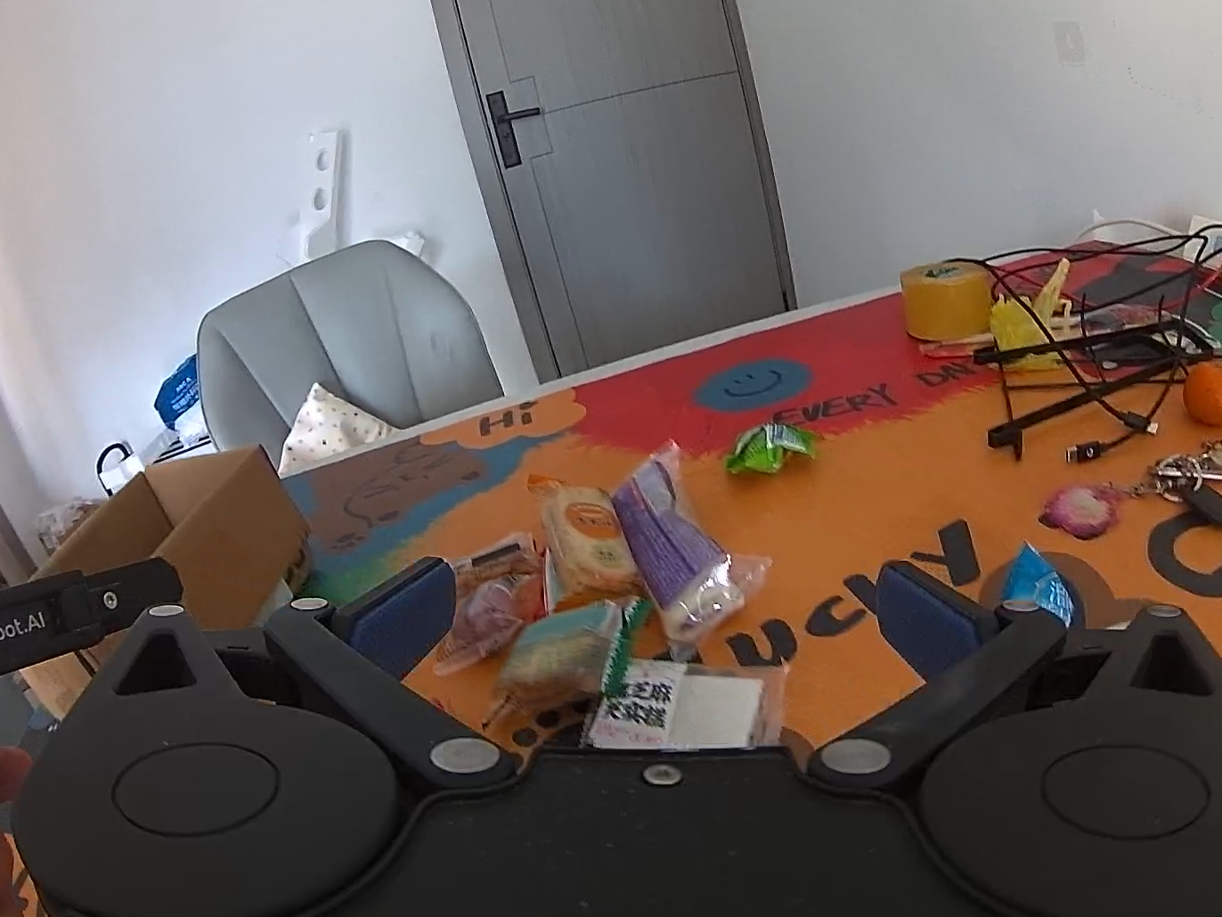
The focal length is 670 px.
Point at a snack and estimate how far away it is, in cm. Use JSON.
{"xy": [590, 554], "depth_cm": 31.5}
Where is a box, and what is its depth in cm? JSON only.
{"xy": [220, 514], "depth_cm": 32.6}
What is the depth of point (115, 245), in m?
1.583
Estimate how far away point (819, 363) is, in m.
0.532
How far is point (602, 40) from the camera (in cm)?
171.0
